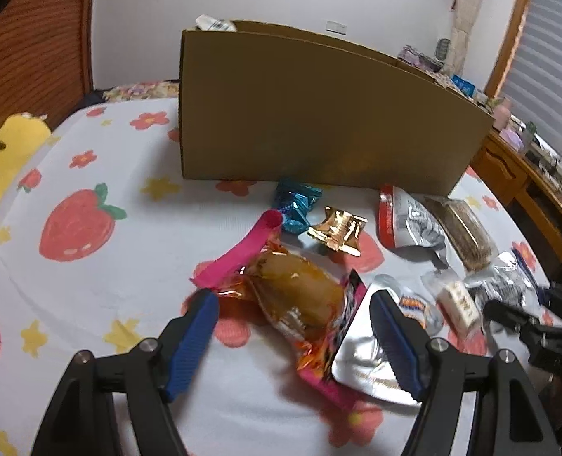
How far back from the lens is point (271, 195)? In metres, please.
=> 0.211 m
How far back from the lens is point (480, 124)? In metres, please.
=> 0.190 m
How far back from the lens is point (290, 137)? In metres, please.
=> 0.190 m
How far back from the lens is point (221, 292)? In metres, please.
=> 0.132 m
